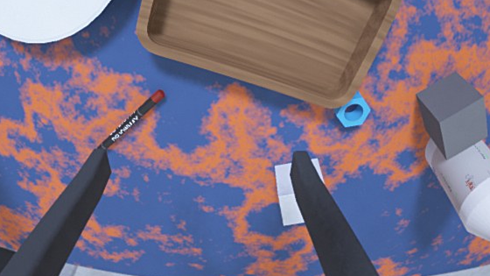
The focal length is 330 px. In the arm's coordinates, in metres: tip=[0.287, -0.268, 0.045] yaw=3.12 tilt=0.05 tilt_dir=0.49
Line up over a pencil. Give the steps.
Pencil: pixel (132, 119)
Going straight down, the gripper lands at: (214, 66)
Error right in the image ≈ -0.071 m
Error up in the image ≈ -0.057 m
Image right, in the arm's axes = (cos(yaw), sin(yaw)) = (cos(3.12), sin(3.12)) = (-1.000, 0.022)
Image up, in the arm's axes = (-sin(yaw), cos(yaw)) = (-0.022, -1.000)
Move = error right × image right + error up × image up = -0.071 × (-1.000, 0.022) + (-0.057) × (-0.022, -1.000) = (0.072, 0.055) m
New position = tip + move = (0.287, -0.268) + (0.072, 0.055) = (0.359, -0.213) m
Distance to move = √(0.072² + 0.055²) = 0.091 m
Lined up before the move (within 0.02 m)? 0.091 ≥ 0.02, so no
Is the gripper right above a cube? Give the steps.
Cube: pixel (453, 114)
Going straight down, the gripper lands at: (214, 66)
Error right in the image ≈ 0.185 m
Error up in the image ≈ -0.018 m
Image right, in the arm's axes = (cos(yaw), sin(yaw)) = (cos(3.12), sin(3.12)) = (-1.000, 0.022)
Image up, in the arm's axes = (-sin(yaw), cos(yaw)) = (-0.022, -1.000)
Move = error right × image right + error up × image up = 0.185 × (-1.000, 0.022) + (-0.018) × (-0.022, -1.000) = (-0.185, 0.022) m
New position = tip + move = (0.287, -0.268) + (-0.185, 0.022) = (0.102, -0.246) m
Distance to move = √((-0.185)² + 0.022²) = 0.186 m
Lined up (within 0.02 m)? 0.186 ≥ 0.02, so no
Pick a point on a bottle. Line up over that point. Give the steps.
Bottle: pixel (481, 195)
Going straight down, the gripper lands at: (214, 66)
Error right in the image ≈ 0.213 m
Error up in the image ≈ -0.064 m
Image right, in the arm's axes = (cos(yaw), sin(yaw)) = (cos(3.12), sin(3.12)) = (-1.000, 0.022)
Image up, in the arm's axes = (-sin(yaw), cos(yaw)) = (-0.022, -1.000)
Move = error right × image right + error up × image up = 0.213 × (-1.000, 0.022) + (-0.064) × (-0.022, -1.000) = (-0.212, 0.069) m
New position = tip + move = (0.287, -0.268) + (-0.212, 0.069) = (0.075, -0.199) m
Distance to move = √((-0.212)² + 0.069²) = 0.223 m
Lined up before the move (within 0.02 m)? 0.223 ≥ 0.02, so no
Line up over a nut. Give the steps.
Nut: pixel (355, 114)
Going straight down, the gripper lands at: (214, 66)
Error right in the image ≈ 0.117 m
Error up in the image ≈ -0.045 m
Image right, in the arm's axes = (cos(yaw), sin(yaw)) = (cos(3.12), sin(3.12)) = (-1.000, 0.022)
Image up, in the arm's axes = (-sin(yaw), cos(yaw)) = (-0.022, -1.000)
Move = error right × image right + error up × image up = 0.117 × (-1.000, 0.022) + (-0.045) × (-0.022, -1.000) = (-0.116, 0.048) m
New position = tip + move = (0.287, -0.268) + (-0.116, 0.048) = (0.171, -0.220) m
Distance to move = √((-0.116)² + 0.048²) = 0.126 m
Lined up before the move (within 0.02 m)? 0.126 ≥ 0.02, so no
